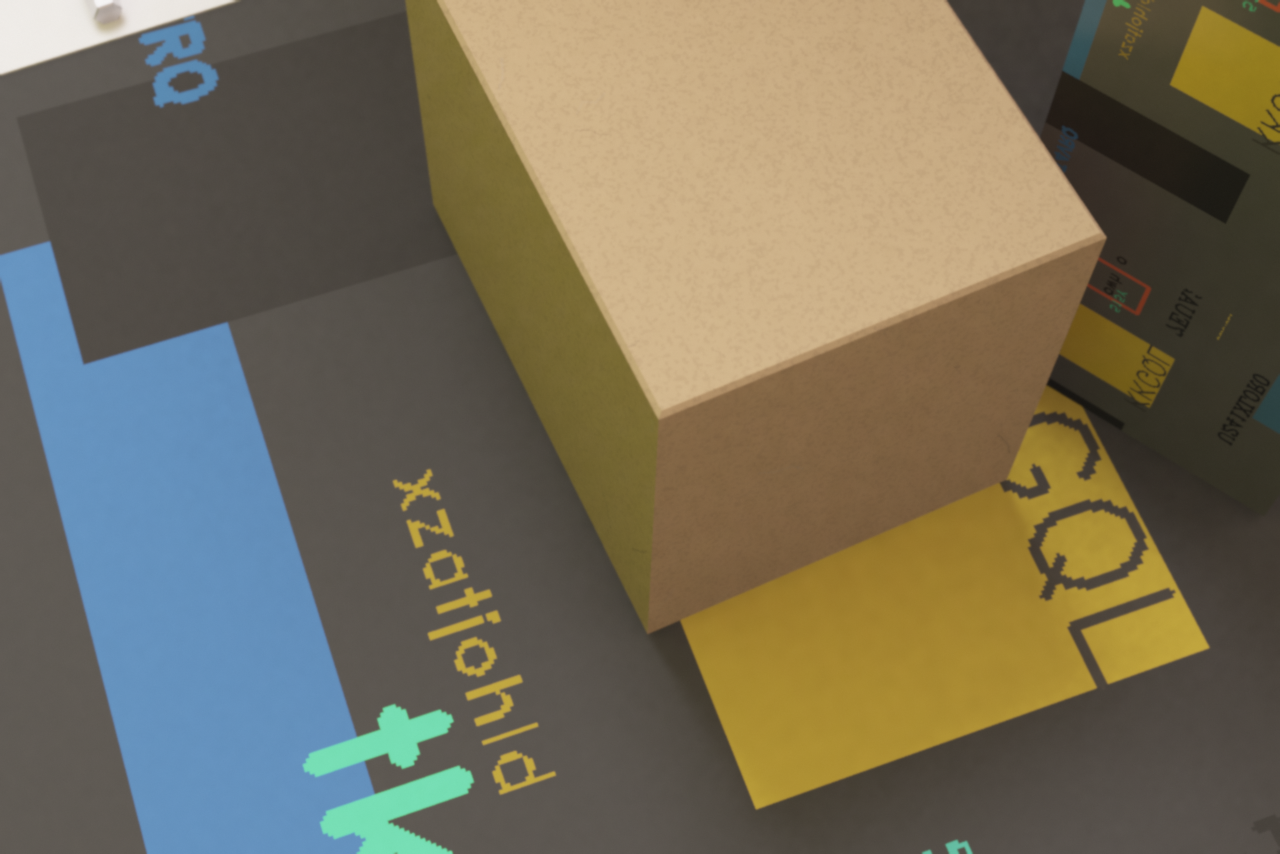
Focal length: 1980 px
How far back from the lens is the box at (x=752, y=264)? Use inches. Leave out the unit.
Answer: 11.4
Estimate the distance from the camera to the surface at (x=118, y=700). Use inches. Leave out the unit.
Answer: 13.6
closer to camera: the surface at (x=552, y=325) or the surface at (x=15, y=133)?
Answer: surface at (x=552, y=325)
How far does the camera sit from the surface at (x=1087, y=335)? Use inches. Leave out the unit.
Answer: 14.0
